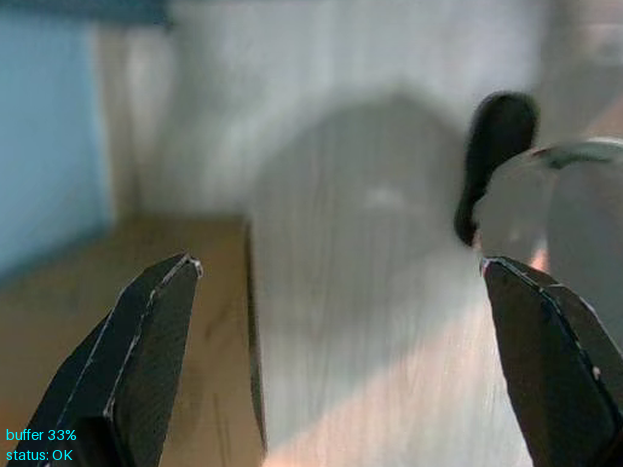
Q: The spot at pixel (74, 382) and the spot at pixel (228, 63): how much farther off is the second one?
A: roughly 60.8 centimetres
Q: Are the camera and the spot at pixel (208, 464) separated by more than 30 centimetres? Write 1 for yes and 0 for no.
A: 1
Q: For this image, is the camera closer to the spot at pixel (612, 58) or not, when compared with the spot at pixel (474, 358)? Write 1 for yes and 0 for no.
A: 1
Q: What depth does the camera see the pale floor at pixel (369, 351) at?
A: roughly 77.0 centimetres
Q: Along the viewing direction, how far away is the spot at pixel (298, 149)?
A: roughly 70.0 centimetres
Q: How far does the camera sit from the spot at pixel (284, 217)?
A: roughly 73.6 centimetres
